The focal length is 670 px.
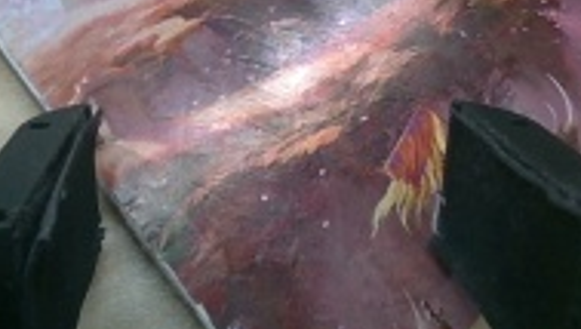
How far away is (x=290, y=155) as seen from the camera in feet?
0.370

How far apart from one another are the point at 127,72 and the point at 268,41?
2.6cm

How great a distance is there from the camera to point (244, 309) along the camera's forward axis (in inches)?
4.12

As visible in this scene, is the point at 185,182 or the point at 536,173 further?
the point at 185,182

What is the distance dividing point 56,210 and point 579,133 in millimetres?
92

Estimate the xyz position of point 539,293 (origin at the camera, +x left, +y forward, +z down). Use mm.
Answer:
(-28, 80, 14)

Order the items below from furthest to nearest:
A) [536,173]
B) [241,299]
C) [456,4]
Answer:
1. [456,4]
2. [241,299]
3. [536,173]

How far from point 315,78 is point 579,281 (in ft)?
0.190

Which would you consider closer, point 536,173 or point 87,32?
point 536,173

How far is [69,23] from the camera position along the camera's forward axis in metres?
0.116

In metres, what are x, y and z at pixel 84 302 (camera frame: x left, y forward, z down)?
(0.032, 0.104, 0.022)

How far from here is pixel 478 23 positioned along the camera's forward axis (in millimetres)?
127

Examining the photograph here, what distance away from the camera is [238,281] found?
106 millimetres

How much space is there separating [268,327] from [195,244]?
0.017 meters

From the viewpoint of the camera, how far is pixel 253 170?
0.367ft

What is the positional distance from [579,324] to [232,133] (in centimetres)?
6.0

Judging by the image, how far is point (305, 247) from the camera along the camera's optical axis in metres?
0.109

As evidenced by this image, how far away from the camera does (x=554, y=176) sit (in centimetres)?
7.9

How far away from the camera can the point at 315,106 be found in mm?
116

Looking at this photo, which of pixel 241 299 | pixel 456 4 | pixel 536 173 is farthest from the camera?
pixel 456 4

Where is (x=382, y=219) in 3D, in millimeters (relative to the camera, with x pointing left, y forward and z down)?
(-15, 112, 9)
